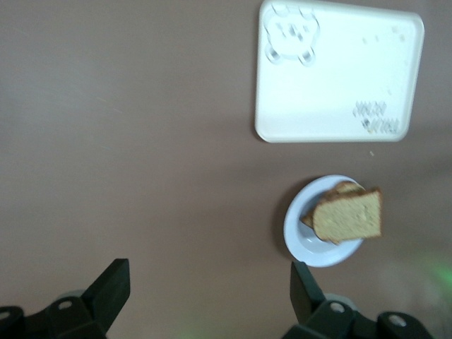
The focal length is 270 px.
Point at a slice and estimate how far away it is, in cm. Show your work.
Pixel: (349, 215)
Opposite edges: (313, 221), (381, 211)
Span in the image = √((381 − 313)² + (221 − 211)²) = 69 px
Real span ≈ 14.0 cm
Distance from the camera = focal length × real span / span in the image = 270 × 14.0 / 69 = 54.8 cm
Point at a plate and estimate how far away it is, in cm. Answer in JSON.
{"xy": [319, 253], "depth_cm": 64.1}
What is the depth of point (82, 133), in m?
0.482
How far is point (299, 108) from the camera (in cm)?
57.0
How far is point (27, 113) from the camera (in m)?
0.454
